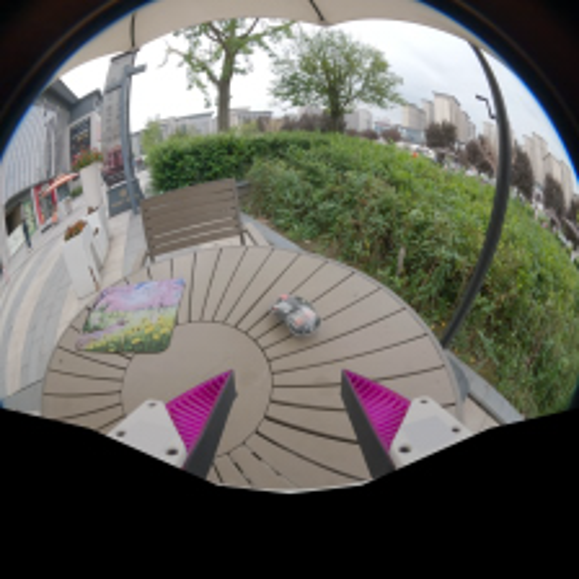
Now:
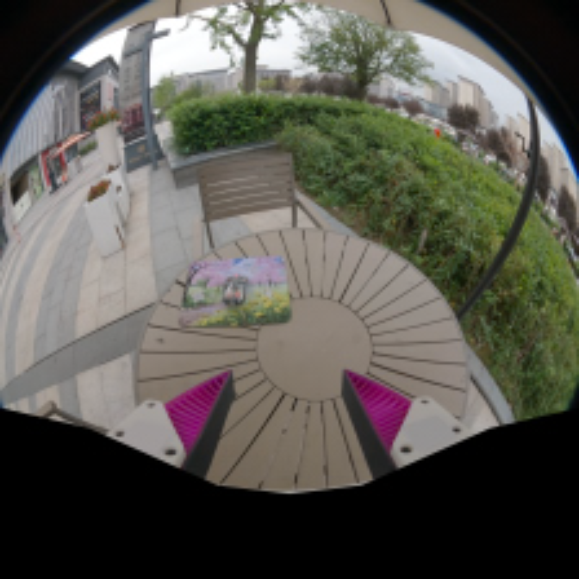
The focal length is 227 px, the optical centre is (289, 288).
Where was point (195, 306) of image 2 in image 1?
[90, 330]
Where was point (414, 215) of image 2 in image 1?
[390, 235]
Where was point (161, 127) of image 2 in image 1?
[144, 173]
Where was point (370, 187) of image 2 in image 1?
[340, 212]
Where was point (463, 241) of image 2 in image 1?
[446, 249]
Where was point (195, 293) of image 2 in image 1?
[93, 318]
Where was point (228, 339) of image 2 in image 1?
[104, 367]
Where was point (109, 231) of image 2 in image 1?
[84, 272]
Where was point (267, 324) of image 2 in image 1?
[141, 352]
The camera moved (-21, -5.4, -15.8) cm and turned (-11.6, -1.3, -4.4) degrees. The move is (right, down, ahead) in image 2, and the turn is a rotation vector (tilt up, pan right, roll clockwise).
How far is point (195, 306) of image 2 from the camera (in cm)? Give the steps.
In image 1: (90, 330)
Lens distortion: too large to triangulate
Estimated depth ≈ 51.9 cm
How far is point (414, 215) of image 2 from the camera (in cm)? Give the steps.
In image 1: (390, 235)
Lens distortion: too large to triangulate
Estimated depth ≈ 170.6 cm
